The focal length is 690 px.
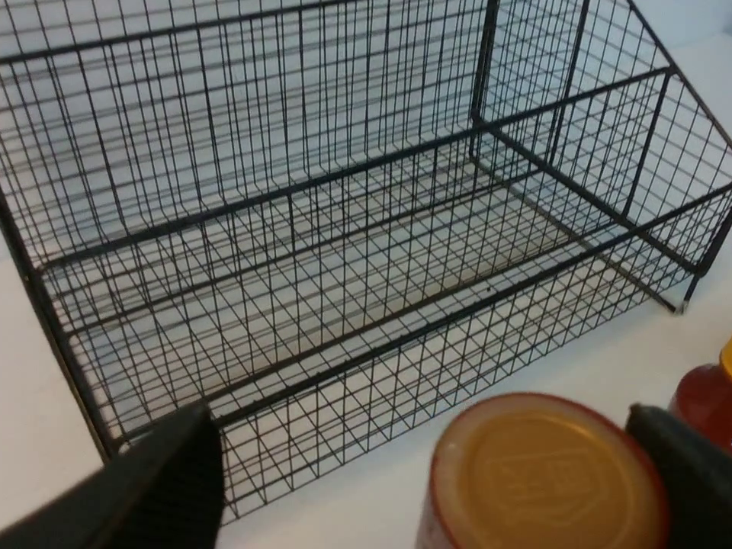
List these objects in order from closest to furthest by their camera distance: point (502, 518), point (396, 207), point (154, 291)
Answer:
point (502, 518)
point (154, 291)
point (396, 207)

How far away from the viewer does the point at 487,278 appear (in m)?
0.528

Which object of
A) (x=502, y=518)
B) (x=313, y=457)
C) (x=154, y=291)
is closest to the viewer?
(x=502, y=518)

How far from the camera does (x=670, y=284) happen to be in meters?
0.539

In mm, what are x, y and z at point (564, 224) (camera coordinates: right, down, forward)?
(177, -45, 605)

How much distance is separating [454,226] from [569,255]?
100 millimetres

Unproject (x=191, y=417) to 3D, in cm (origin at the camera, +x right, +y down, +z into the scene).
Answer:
(-2.7, 2.2, 10.7)

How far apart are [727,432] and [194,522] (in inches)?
11.01

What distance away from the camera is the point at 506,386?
44.5 cm

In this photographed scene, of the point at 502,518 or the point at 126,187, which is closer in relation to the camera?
the point at 502,518

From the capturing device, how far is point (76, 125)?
1.534 ft

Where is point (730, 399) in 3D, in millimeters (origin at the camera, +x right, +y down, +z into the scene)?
(167, 57, 307)

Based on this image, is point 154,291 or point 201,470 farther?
point 154,291

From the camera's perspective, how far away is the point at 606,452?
0.310 ft

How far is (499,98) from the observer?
67.6cm

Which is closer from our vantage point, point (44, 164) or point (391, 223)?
point (44, 164)

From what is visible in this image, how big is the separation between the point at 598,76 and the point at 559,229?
212 millimetres

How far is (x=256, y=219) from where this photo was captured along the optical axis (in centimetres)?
57.2

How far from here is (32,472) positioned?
37.6 cm

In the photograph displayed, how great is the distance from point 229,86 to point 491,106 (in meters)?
0.275

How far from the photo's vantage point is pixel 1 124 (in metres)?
0.440

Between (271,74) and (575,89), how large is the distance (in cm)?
36.0

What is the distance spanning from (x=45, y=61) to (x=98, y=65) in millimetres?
31
